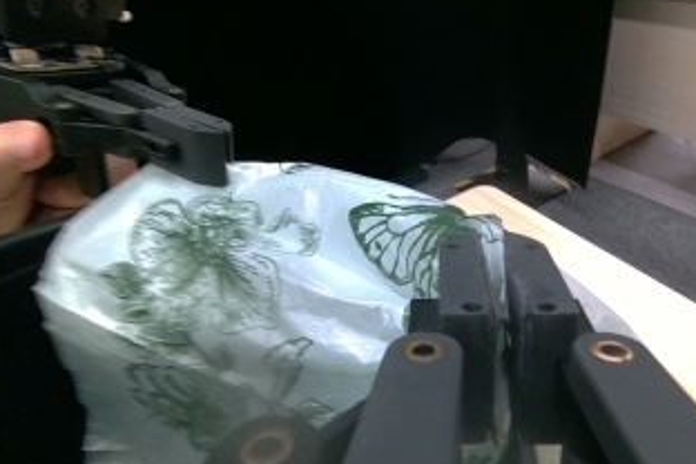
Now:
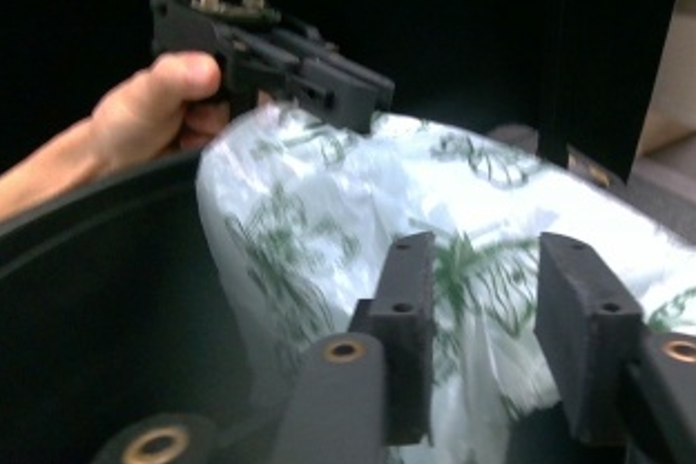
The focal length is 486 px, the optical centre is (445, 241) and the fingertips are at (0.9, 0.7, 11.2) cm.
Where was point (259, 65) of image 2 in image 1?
[91, 124]
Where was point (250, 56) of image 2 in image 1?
[79, 115]
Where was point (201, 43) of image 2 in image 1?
[21, 108]
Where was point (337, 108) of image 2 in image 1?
[185, 160]
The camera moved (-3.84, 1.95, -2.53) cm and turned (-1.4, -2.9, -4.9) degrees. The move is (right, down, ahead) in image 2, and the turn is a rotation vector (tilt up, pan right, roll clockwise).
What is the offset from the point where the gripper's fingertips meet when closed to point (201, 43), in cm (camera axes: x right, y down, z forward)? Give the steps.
Same point in image 1: (21, 108)
Lens distortion: small
With the camera's turn undone = (21, 108) rotated by (1.4, 2.9, 4.9) degrees = (72, 67)
Parallax in x = 72 - 201 = -129 px
Pixels from centre = 72 - 445 = -373 px
Depth = (focal length * move right - pixels from centre * move ahead) / parallax = (486 * (-3.84) - (-373) * (-2.53)) / (-129) = (-1866.24 - 943.69) / (-129) = -2809.93 / (-129) = 21.8 cm
Right of the camera = (x - centre x) * depth / focal length = (201 - 445) * 21.8 / 486 = -10.9 cm
Down from the camera = (y - centre y) * depth / focal length = (43 - 241) * 21.8 / 486 = -8.9 cm
From the fingertips = (right, down, depth) - fingertips = (-10.9, -8.9, 21.8) - (0.9, 0.7, 11.2) = (-11.8, -9.6, 10.6) cm
Is that point where the fingertips would close? no
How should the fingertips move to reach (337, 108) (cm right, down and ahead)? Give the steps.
Same point in image 1: (185, 160)
Lens distortion: small
With the camera's turn undone = (185, 160) rotated by (1.4, 2.9, 4.9) degrees = (223, 129)
Parallax in x = 223 - 337 = -114 px
Pixels from centre = 223 - 445 = -222 px
Depth = (focal length * move right - pixels from centre * move ahead) / parallax = (486 * (-3.84) - (-222) * (-2.53)) / (-114) = (-1866.24 - 561.66) / (-114) = -2427.9 / (-114) = 21.3 cm
Right of the camera = (x - centre x) * depth / focal length = (337 - 445) * 21.3 / 486 = -4.7 cm
Down from the camera = (y - centre y) * depth / focal length = (108 - 241) * 21.3 / 486 = -5.8 cm
From the fingertips = (right, down, depth) - fingertips = (-4.7, -5.8, 21.3) - (0.9, 0.7, 11.2) = (-5.6, -6.5, 10.1) cm
Is that point where the fingertips would close? no
